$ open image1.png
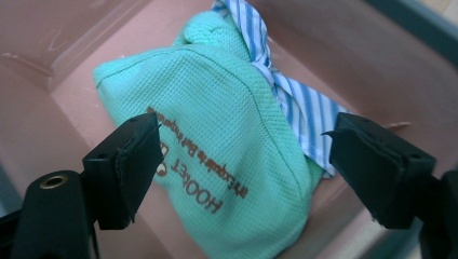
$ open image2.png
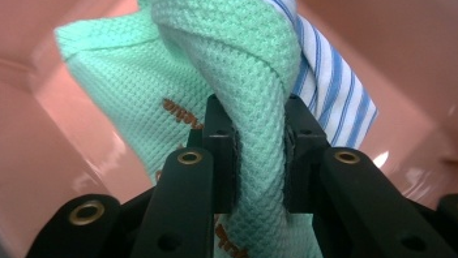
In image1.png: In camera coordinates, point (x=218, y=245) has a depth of 15.1 centimetres.
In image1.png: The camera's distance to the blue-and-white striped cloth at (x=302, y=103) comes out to 16.9 centimetres.
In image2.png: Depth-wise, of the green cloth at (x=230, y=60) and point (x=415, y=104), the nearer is the green cloth at (x=230, y=60).
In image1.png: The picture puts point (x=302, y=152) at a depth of 15.7 centimetres.
